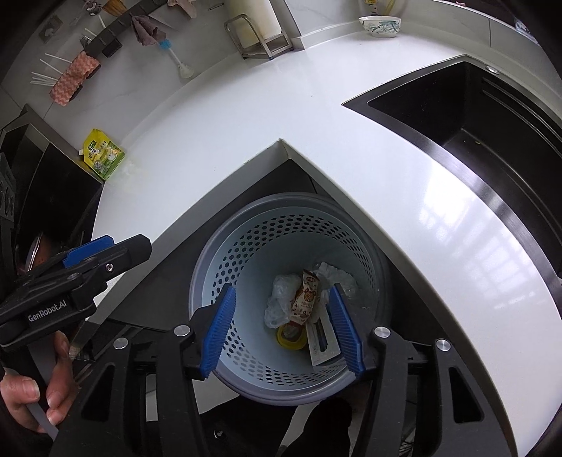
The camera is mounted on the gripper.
Which is further into the scene, the flat white package located at (321, 343) or the snack wrapper located at (306, 299)? Answer in JSON.
=> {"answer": "snack wrapper"}
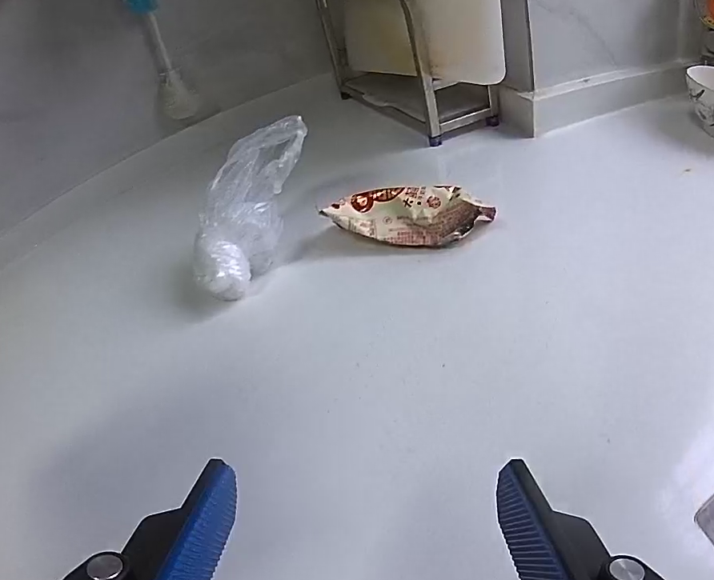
Which is further into the scene, the spot at (639, 541) or the spot at (74, 89)? Answer in JSON.
=> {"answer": "spot at (74, 89)"}
